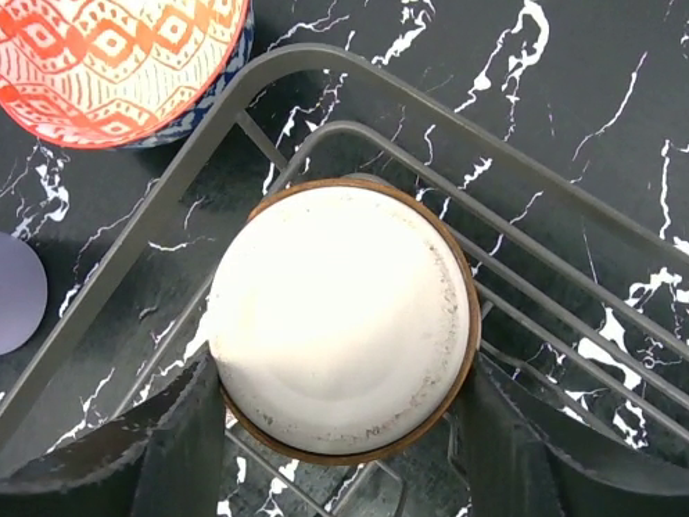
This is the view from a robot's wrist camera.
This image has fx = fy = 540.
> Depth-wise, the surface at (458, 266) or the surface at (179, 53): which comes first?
the surface at (458, 266)
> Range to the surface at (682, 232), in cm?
roughly 21 centimeters
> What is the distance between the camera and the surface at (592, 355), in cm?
roughly 21 centimeters
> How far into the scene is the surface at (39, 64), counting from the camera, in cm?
roughly 24 centimeters
